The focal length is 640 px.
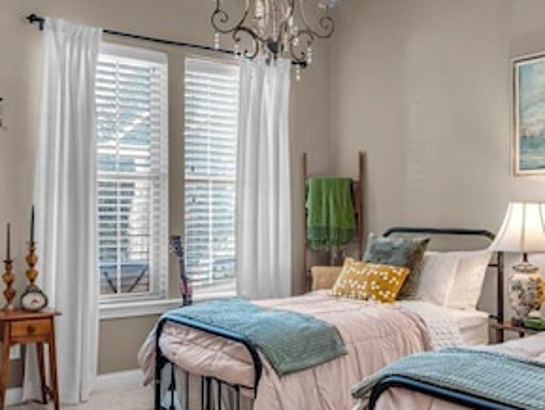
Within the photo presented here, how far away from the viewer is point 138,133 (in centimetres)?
469

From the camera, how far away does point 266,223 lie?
17.1ft

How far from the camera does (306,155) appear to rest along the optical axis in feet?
18.5

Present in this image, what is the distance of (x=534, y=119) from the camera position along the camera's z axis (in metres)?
4.36

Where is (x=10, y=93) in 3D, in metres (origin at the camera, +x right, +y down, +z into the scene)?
(-1.72, -0.73, 4.06)

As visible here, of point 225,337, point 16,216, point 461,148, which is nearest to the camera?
point 225,337

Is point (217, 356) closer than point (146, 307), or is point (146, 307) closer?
point (217, 356)

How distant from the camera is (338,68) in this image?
19.0 feet

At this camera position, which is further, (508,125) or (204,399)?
(508,125)

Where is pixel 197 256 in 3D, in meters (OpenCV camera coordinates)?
(-0.60, 0.40, 5.03)

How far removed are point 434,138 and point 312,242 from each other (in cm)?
128

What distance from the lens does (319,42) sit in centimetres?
584

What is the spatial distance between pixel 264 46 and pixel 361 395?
160 centimetres

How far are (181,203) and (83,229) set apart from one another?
0.87 meters

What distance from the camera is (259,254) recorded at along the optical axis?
5.16 m

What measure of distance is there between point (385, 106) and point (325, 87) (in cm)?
69

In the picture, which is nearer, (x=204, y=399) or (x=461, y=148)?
(x=204, y=399)

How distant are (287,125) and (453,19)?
4.85 feet

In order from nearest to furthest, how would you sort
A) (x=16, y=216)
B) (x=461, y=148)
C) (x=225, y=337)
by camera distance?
(x=225, y=337) → (x=16, y=216) → (x=461, y=148)

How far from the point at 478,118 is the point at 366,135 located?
3.37 ft

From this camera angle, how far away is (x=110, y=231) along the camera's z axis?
4575 mm

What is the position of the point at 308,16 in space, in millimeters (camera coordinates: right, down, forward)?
(299, -1654, 5711)

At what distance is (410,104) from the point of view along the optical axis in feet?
16.9
